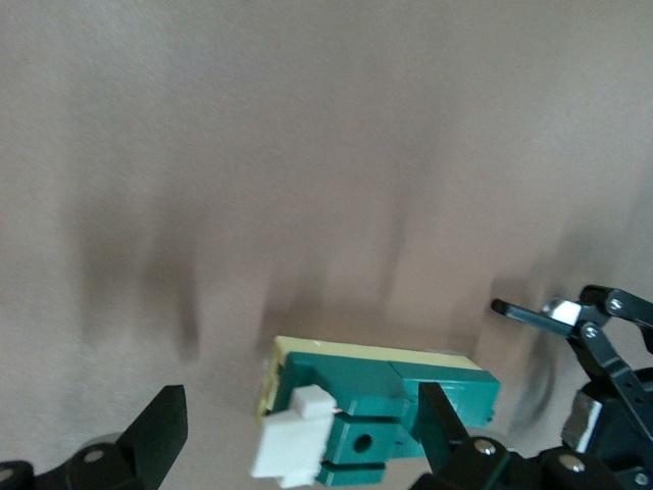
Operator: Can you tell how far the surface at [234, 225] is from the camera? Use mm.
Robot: Somewhere near 161 mm.
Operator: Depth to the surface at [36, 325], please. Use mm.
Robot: Roughly 142 mm.
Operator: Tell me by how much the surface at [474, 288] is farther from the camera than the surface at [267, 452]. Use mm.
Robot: 85 mm behind.
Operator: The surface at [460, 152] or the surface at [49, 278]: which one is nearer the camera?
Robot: Should be the surface at [49, 278].
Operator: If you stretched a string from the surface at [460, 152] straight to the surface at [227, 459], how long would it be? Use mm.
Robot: Just about 185 mm.
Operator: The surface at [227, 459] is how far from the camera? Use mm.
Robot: The surface at [227, 459] sits about 184 mm away.
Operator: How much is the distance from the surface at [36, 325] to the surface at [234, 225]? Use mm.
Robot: Around 80 mm.
